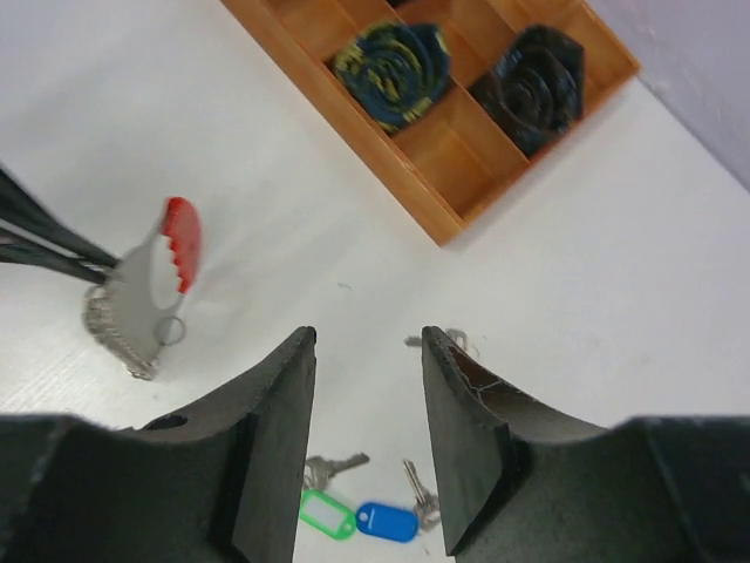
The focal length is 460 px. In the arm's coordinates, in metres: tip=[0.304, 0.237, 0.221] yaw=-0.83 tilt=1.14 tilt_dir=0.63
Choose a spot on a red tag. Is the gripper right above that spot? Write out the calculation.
Red tag: pixel (181, 225)
Spot straight below the gripper: (308, 368)
Error right in the picture ≈ -0.082 m
Error up in the picture ≈ 0.072 m
Picture right, in the arm's axes = (cos(yaw), sin(yaw)) = (cos(-0.83), sin(-0.83)) = (0.675, -0.738)
Picture up, in the arm's axes = (-sin(yaw), cos(yaw)) = (0.738, 0.675)
Move = error right * picture right + error up * picture up = -0.082 * (0.675, -0.738) + 0.072 * (0.738, 0.675) = (-0.002, 0.109) m
New position = tip + move = (0.304, 0.237) + (-0.002, 0.109) = (0.302, 0.346) m
Length of the move = sqrt((-0.002)^2 + 0.109^2) = 0.109 m
Lined up (within 0.02 m)? 0.109 >= 0.02, so no
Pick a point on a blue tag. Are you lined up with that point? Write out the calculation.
Blue tag: pixel (381, 521)
Spot straight below the gripper: (308, 368)
Error right in the picture ≈ 0.057 m
Error up in the picture ≈ -0.109 m
Picture right, in the arm's axes = (cos(yaw), sin(yaw)) = (cos(-0.83), sin(-0.83)) = (0.675, -0.738)
Picture up, in the arm's axes = (-sin(yaw), cos(yaw)) = (0.738, 0.675)
Move = error right * picture right + error up * picture up = 0.057 * (0.675, -0.738) + (-0.109) * (0.738, 0.675) = (-0.042, -0.116) m
New position = tip + move = (0.304, 0.237) + (-0.042, -0.116) = (0.262, 0.121) m
Length of the move = sqrt((-0.042)^2 + (-0.116)^2) = 0.123 m
Lined up (within 0.02 m)? 0.123 >= 0.02, so no
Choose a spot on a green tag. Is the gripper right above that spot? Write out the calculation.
Green tag: pixel (324, 513)
Spot straight below the gripper: (308, 368)
Error right in the picture ≈ 0.014 m
Error up in the picture ≈ -0.101 m
Picture right, in the arm's axes = (cos(yaw), sin(yaw)) = (cos(-0.83), sin(-0.83)) = (0.675, -0.738)
Picture up, in the arm's axes = (-sin(yaw), cos(yaw)) = (0.738, 0.675)
Move = error right * picture right + error up * picture up = 0.014 * (0.675, -0.738) + (-0.101) * (0.738, 0.675) = (-0.065, -0.079) m
New position = tip + move = (0.304, 0.237) + (-0.065, -0.079) = (0.239, 0.158) m
Length of the move = sqrt((-0.065)^2 + (-0.079)^2) = 0.102 m
Lined up (within 0.02 m)? 0.102 >= 0.02, so no
